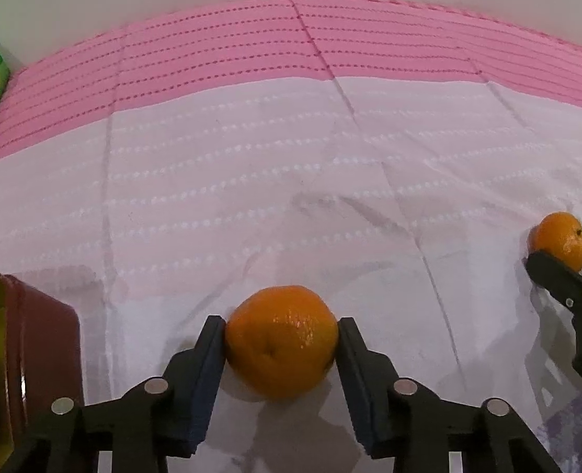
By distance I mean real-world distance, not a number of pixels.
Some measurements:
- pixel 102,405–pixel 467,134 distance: 24 cm
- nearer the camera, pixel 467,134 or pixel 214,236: pixel 214,236
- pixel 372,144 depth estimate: 18 cm
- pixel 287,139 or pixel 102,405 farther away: pixel 287,139
